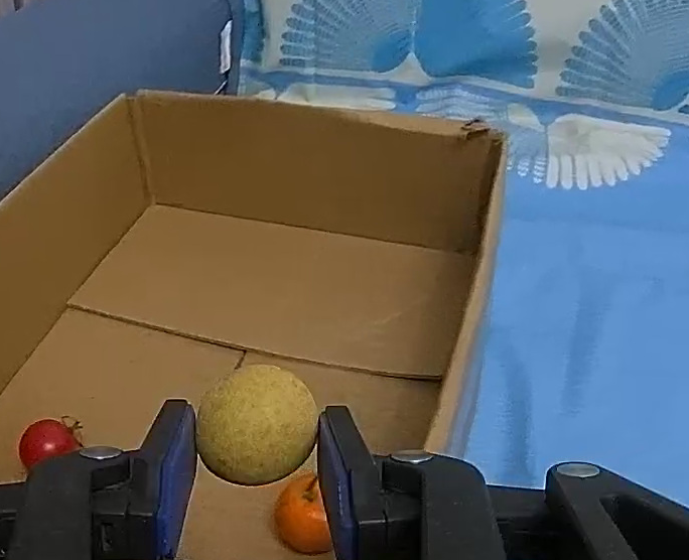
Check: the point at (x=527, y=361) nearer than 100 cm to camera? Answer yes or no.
yes
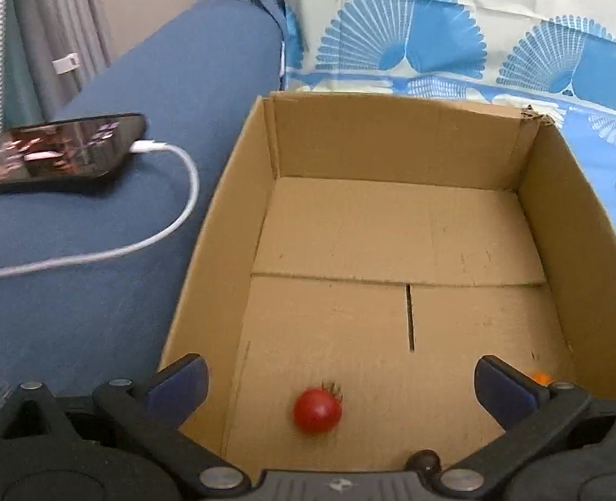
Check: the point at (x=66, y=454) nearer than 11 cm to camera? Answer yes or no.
yes
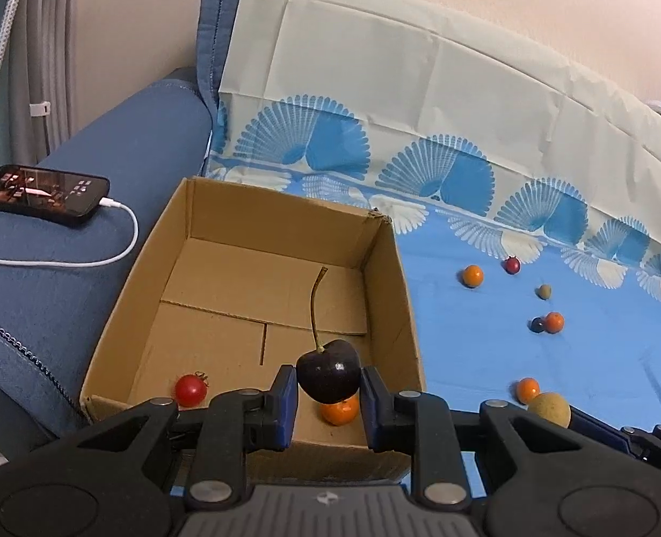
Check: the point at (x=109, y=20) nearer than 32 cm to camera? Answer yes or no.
no
